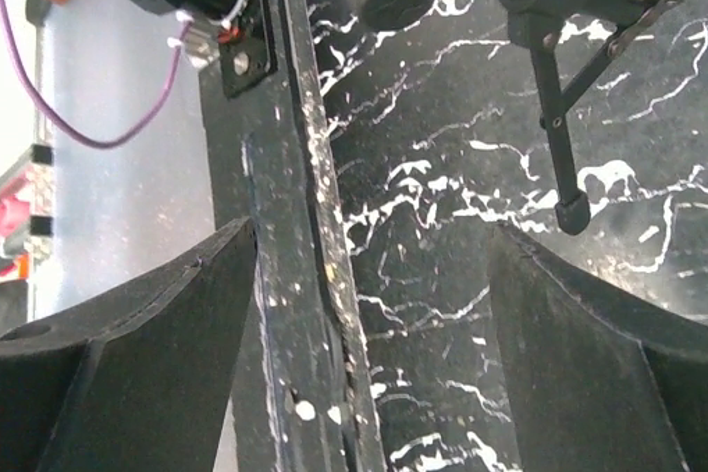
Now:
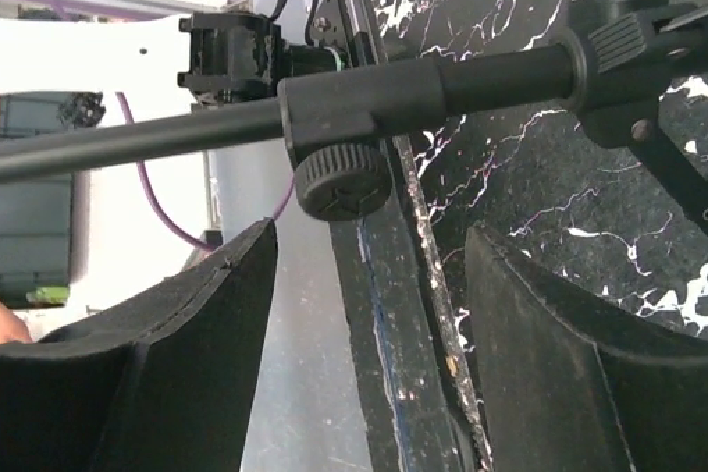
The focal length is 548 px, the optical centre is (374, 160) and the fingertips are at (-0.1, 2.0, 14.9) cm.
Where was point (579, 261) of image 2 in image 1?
[476, 169]
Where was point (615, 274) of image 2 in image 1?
[507, 180]
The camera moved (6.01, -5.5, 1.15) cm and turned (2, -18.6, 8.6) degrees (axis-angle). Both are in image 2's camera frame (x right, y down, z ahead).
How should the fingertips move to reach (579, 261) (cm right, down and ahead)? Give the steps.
Same point in image 1: (476, 169)
Lens distortion: small
Corrected for the turn = (476, 169) rotated by (-2, 18.6, -8.6) degrees = (681, 159)
Disparity in x = 681 - 579 = 102 px
Pixels from centre = 681 - 374 = 307 px
Depth = (focal length * move right - pixels from centre * move ahead) / disparity = (548 * 6.01 - 307 * 1.15) / 102 = (3293.48 - 353.05) / 102 = 2940.43 / 102 = 28.8 cm
Right of the camera = (x - centre x) * depth / focal length = (579 - 374) * 28.8 / 548 = 10.8 cm
Down from the camera = (y - centre y) * depth / focal length = (261 - 160) * 28.8 / 548 = 5.3 cm
From the fingertips = (right, down, depth) - fingertips = (10.8, 5.3, 28.8) - (-0.1, 2.0, 14.9) = (10.9, 3.3, 13.9) cm
Between the fingers? no
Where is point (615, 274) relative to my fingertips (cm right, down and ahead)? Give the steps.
Same point in image 1: (507, 180)
Lens distortion: small
Corrected for the turn = (507, 180) rotated by (-2, 18.6, -8.6) degrees = (723, 166)
Disparity in x = 723 - 615 = 108 px
Pixels from centre = 723 - 374 = 349 px
Depth = (focal length * move right - pixels from centre * move ahead) / disparity = (548 * 6.01 - 349 * 1.15) / 108 = (3293.48 - 401.35) / 108 = 2892.13 / 108 = 26.8 cm
Right of the camera ~ 11.9 cm
Down from the camera ~ 5.7 cm
From the fingertips = (right, down, depth) - fingertips = (11.9, 5.7, 26.8) - (-0.1, 2.0, 14.9) = (12.0, 3.7, 11.9) cm
Between the fingers? no
